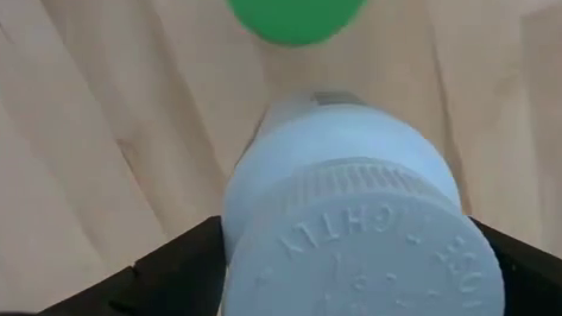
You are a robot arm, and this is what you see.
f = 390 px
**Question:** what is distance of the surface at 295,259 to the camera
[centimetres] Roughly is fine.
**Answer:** 6 cm.

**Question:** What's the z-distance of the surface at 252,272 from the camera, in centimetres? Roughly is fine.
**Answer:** 6 cm.

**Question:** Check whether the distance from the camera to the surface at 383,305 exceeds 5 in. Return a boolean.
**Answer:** False

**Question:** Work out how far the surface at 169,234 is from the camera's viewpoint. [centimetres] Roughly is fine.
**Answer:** 24 cm.

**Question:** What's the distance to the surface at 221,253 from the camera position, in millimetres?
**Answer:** 94 mm.

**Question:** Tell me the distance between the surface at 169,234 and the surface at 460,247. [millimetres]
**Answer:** 206 mm.

